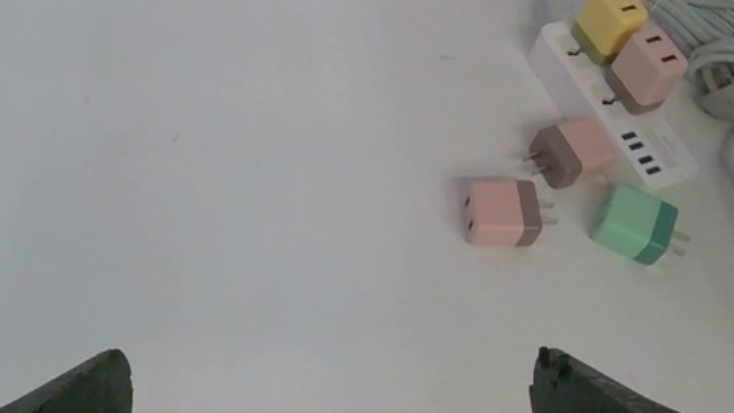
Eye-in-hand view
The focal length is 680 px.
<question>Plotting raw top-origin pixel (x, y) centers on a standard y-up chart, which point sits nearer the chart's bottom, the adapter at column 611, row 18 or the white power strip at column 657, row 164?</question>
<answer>The adapter.</answer>
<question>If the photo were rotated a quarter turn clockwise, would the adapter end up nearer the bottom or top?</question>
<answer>Bottom.</answer>
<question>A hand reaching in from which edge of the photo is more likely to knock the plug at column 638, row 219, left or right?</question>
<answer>Right.</answer>
